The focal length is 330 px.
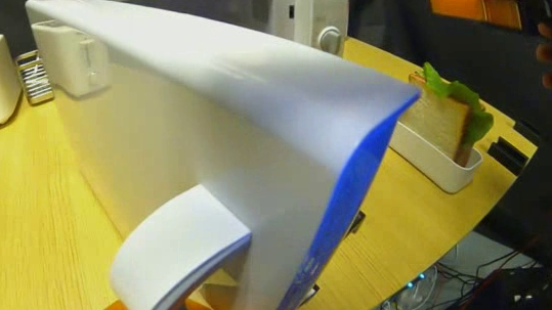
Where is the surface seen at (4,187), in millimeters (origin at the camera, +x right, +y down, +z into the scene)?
(-329, 46, 299)

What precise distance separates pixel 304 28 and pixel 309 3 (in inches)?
1.59

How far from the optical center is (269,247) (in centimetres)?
8.7

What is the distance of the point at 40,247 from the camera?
24.4cm

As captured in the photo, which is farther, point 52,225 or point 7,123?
point 7,123

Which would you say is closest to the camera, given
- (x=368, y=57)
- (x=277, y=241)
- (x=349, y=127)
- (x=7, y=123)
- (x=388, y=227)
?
(x=349, y=127)

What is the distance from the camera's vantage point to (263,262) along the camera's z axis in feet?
0.302

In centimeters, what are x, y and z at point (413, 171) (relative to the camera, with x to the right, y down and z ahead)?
(19.2, 2.3, 42.2)

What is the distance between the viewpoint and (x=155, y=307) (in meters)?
0.075

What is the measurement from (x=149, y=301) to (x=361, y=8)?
1.130 metres

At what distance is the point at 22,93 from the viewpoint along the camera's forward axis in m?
0.513

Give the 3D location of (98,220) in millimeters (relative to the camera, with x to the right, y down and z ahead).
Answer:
(-176, 77, 289)

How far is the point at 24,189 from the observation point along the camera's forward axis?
304mm

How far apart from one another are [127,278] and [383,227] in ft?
0.989

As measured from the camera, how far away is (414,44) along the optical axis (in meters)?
1.085

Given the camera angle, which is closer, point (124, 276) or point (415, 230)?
point (124, 276)

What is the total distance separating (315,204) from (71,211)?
0.319 meters

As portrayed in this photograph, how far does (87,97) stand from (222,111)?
0.129m

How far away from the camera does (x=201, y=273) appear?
81 mm

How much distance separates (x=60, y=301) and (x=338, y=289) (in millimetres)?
240

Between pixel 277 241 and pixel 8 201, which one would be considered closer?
pixel 277 241

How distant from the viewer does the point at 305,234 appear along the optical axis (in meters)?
0.076

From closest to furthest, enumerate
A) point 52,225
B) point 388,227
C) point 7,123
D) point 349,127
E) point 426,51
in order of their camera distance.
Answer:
1. point 349,127
2. point 52,225
3. point 388,227
4. point 7,123
5. point 426,51
